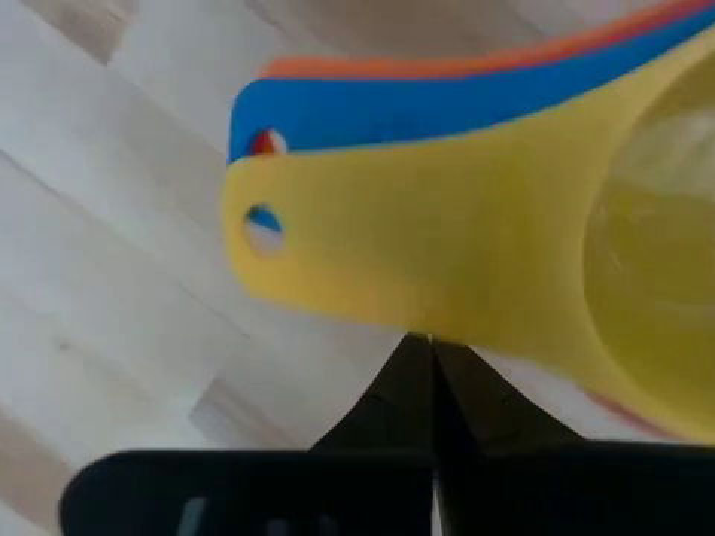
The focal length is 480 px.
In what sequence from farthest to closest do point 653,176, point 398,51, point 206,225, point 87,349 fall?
point 87,349
point 206,225
point 398,51
point 653,176

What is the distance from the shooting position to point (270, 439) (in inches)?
6.75

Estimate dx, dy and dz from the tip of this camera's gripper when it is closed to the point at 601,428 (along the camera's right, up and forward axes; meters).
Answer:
(0.062, -0.031, 0.038)

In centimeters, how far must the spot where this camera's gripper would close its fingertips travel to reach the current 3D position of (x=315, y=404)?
6.8

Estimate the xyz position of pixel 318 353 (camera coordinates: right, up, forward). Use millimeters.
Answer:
(-13, -28, 159)

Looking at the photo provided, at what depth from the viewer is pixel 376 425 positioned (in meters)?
0.065

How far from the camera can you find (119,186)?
0.158m

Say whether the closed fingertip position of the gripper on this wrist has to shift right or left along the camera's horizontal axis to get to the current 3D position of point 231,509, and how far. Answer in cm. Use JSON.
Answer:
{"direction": "left", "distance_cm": 2.4}

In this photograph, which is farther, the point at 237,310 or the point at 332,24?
the point at 237,310

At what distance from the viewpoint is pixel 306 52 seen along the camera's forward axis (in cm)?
13.7

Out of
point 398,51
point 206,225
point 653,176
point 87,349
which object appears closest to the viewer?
point 653,176

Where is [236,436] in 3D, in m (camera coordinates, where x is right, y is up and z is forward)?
(-0.043, -0.061, 0.174)

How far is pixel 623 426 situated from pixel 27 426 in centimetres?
21.7

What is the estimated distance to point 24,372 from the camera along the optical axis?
7.28 inches

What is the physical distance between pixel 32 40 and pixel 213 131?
6.4 cm

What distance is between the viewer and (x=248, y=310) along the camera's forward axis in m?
0.160

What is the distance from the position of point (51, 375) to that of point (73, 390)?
0.033 ft

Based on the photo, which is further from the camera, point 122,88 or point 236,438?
point 236,438

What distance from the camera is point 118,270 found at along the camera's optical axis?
0.166 meters

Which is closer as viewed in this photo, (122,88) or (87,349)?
(122,88)

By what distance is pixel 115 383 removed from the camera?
0.584ft

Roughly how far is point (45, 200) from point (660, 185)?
7.20 inches

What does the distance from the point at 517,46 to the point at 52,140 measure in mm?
145

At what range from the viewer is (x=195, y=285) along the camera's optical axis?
0.162 m

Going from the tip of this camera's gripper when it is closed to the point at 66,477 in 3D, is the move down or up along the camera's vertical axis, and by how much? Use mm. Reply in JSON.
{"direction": "down", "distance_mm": 64}

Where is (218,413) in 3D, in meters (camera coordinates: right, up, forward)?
(-0.049, -0.052, 0.173)

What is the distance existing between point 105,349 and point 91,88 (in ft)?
0.289
